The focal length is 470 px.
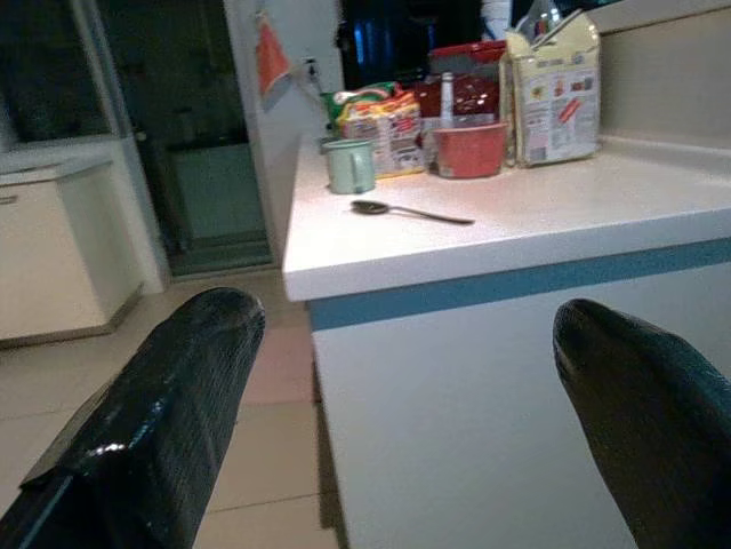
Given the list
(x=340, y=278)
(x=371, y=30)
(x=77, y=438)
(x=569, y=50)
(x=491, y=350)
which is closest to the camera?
(x=77, y=438)

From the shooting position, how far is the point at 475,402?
21.61 inches

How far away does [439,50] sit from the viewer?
0.872 meters

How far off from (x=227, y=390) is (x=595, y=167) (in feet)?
2.531

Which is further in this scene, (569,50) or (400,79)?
(400,79)

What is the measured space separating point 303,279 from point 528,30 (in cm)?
67.1

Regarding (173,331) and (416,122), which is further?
(416,122)

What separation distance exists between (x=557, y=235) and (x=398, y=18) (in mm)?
638

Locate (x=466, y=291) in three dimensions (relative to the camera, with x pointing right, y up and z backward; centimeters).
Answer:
(10.1, -1.6, -49.0)

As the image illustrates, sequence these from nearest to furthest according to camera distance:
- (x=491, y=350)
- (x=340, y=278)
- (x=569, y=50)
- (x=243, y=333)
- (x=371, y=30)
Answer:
(x=243, y=333)
(x=340, y=278)
(x=491, y=350)
(x=569, y=50)
(x=371, y=30)

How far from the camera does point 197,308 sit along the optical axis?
0.083 metres

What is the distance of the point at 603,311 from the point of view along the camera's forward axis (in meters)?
0.089

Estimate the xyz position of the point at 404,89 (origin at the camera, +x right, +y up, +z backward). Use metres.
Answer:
(0.064, 0.357, -0.884)

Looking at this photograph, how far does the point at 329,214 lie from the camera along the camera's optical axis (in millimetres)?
635

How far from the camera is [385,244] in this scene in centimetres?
48.6

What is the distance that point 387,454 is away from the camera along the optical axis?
563mm

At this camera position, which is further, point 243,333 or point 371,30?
point 371,30

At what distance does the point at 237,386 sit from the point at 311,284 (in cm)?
35.9

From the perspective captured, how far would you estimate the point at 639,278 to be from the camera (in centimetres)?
51.5

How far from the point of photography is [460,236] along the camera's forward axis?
1.586 feet

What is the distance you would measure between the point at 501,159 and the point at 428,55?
0.983ft

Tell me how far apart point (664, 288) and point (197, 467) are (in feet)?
1.902

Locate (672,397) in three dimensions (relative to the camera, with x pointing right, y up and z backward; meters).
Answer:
(0.043, -0.017, -0.066)
